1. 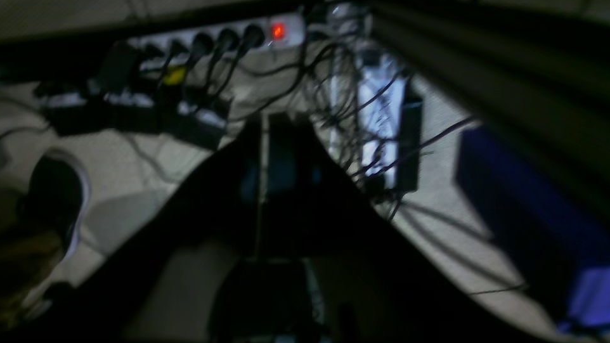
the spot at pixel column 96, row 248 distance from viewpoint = 91 centimeters
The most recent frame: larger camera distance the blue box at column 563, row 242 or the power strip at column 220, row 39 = the power strip
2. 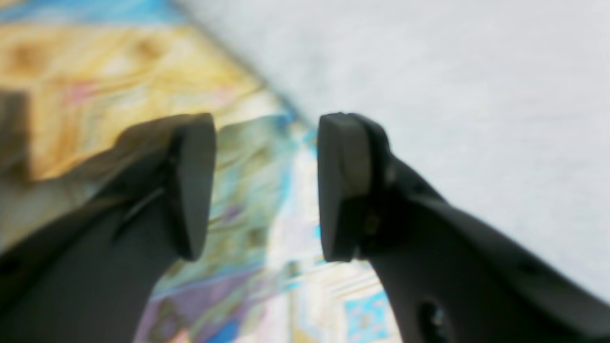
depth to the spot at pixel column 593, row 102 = 27 centimeters
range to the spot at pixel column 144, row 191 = 8 centimeters
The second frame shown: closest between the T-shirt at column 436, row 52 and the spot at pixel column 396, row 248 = the spot at pixel column 396, row 248
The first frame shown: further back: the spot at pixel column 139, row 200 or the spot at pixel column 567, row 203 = the spot at pixel column 139, row 200
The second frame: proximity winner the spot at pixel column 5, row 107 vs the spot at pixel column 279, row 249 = the spot at pixel column 5, row 107
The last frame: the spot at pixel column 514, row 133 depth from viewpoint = 22 centimeters
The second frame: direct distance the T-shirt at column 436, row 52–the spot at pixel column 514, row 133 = 9 centimeters
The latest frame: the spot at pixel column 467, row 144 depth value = 20 centimeters
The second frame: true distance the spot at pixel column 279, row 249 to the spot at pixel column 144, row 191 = 7 centimeters
